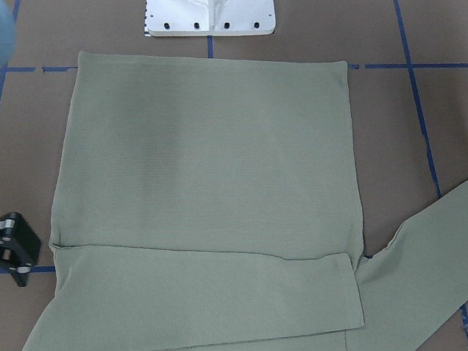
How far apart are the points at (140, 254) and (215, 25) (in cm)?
49.0
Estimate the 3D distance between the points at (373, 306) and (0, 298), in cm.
58.8
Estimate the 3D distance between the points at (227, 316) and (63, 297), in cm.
25.3
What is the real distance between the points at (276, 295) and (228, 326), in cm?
9.0
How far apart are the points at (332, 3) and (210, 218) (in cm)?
55.7
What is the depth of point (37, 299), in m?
0.798
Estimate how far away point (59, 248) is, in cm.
81.8
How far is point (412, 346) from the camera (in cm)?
78.3
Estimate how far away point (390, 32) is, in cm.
106.0
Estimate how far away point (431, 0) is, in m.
1.105
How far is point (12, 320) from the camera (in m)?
0.782
